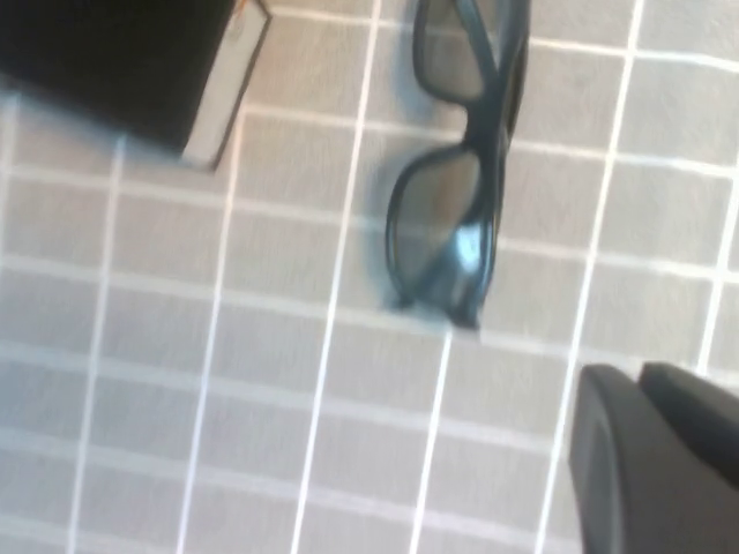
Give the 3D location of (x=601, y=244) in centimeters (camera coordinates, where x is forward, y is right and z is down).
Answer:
(27.8, 9.6, -1.6)

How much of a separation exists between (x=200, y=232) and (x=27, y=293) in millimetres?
82

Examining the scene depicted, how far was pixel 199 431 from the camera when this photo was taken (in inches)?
11.81

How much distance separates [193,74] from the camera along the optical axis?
0.262m

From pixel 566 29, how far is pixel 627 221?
0.080 metres

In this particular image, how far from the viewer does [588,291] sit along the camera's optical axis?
0.917ft

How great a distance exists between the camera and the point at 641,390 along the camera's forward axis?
10.3cm

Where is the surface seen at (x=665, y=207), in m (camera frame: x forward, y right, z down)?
(0.275, 0.120, -0.031)

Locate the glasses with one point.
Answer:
[456,173]

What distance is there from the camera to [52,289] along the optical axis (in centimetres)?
30.6

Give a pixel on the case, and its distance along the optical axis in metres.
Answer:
(128,59), 0.265 metres

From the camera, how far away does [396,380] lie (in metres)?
0.290

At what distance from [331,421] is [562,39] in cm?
18.1

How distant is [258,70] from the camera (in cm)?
29.4

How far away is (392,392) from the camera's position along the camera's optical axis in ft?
0.952

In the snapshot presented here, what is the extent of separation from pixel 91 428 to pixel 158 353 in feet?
0.147
